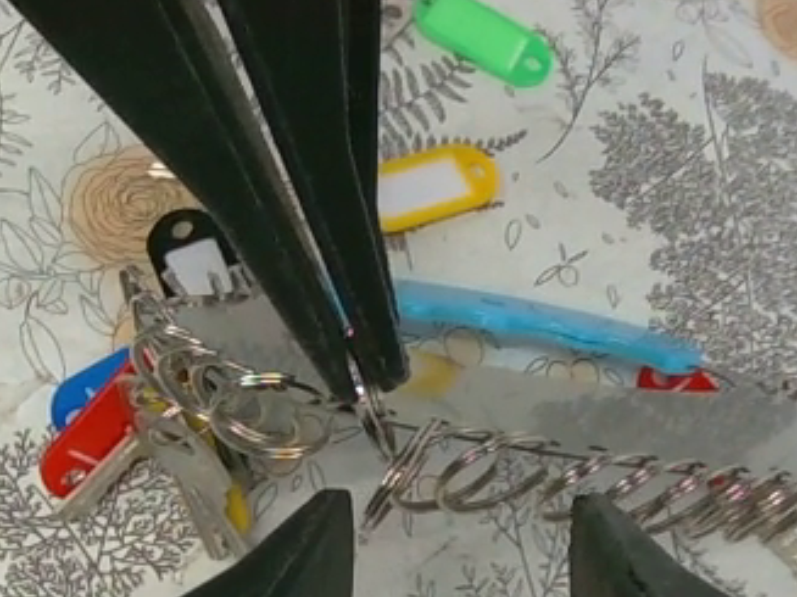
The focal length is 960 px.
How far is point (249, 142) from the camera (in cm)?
12.6
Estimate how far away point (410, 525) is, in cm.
25.4
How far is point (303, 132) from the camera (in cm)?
12.5
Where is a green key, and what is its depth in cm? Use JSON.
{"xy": [459, 23], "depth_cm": 30.3}
